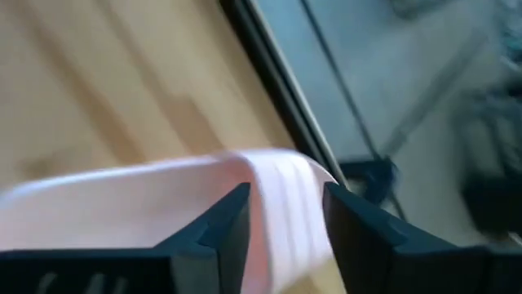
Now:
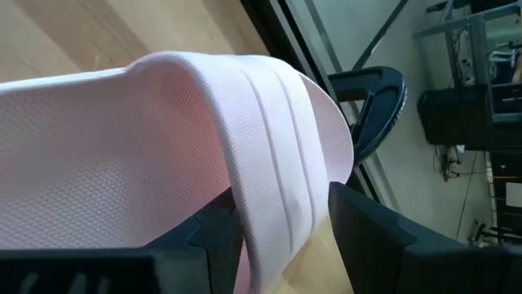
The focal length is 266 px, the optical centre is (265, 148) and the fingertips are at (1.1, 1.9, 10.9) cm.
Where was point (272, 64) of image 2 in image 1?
[289, 155]
